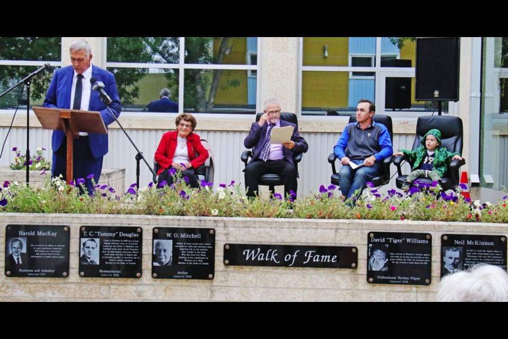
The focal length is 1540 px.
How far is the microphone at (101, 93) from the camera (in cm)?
1455.5
